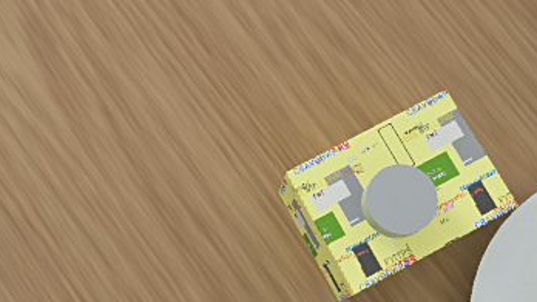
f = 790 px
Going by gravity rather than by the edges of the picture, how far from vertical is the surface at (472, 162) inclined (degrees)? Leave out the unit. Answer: 90
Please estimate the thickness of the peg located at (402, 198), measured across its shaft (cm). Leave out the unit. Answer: 2.7
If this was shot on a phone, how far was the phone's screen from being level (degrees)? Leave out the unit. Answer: 15
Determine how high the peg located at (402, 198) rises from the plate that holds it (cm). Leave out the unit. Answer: 1.1
